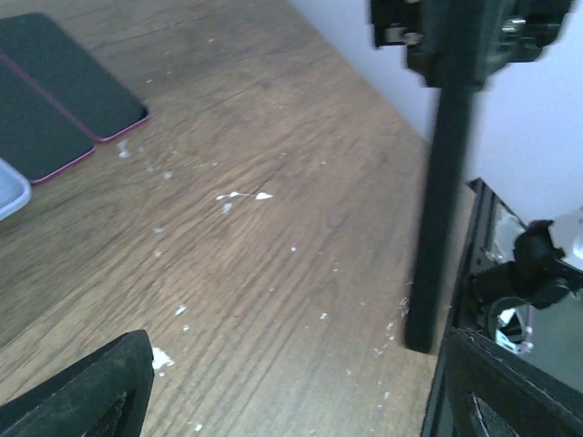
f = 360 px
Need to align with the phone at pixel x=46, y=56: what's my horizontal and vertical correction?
Left by 9.3 inches, up by 2.9 inches.
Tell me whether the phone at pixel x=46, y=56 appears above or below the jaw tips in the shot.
Above.
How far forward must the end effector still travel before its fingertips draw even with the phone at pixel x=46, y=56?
11.7 inches.
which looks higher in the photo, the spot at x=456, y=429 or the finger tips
The finger tips.
